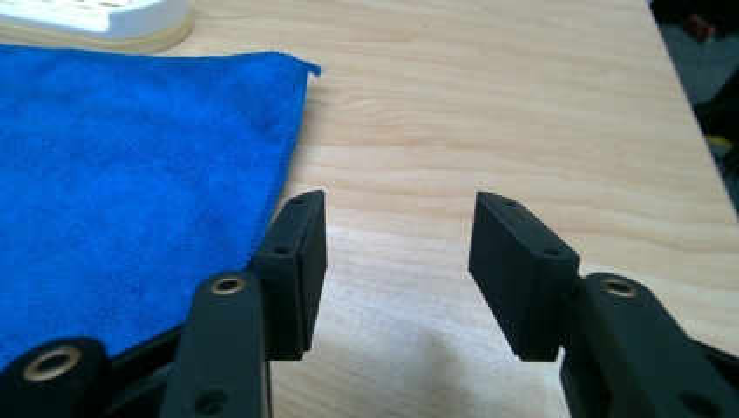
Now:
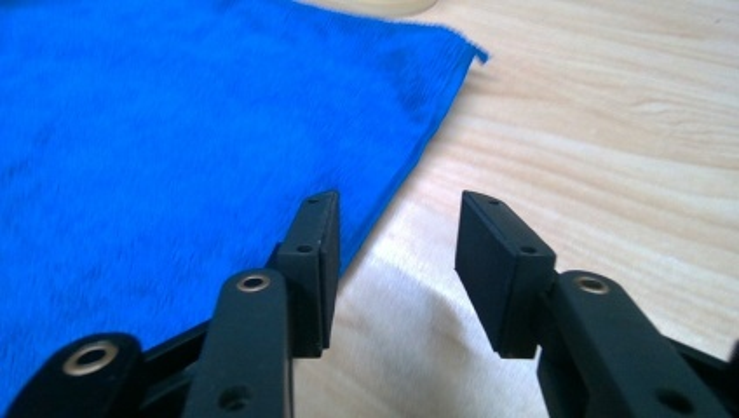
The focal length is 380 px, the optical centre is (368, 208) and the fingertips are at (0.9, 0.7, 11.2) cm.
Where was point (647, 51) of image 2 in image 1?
[364, 57]
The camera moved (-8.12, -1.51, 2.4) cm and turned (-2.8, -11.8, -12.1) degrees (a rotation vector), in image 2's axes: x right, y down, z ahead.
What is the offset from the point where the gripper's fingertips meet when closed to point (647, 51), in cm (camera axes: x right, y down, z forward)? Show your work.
Match in image 1: (364, 57)
Lens distortion: small
With the camera's turn undone = (364, 57) rotated by (2.8, 11.8, 12.1) degrees = (479, 42)
Disparity in x = 479 − 647 = -168 px
Pixels from centre = 479 − 368 = 111 px
Depth = (focal length × move right − pixels from centre × move ahead) ÷ disparity = (380 × (-8.12) − 111 × 2.4) ÷ (-168) = (-3085.6 − 266.4) ÷ (-168) = -3352 ÷ (-168) = 20.0 cm
Right of the camera ≈ 14.8 cm
Down from the camera ≈ -8.4 cm
From the fingertips = (right, down, depth) − fingertips = (14.8, -8.4, 20.0) − (0.9, 0.7, 11.2) = (13.9, -9.1, 8.8) cm
Would the fingertips close on that exact spot? no
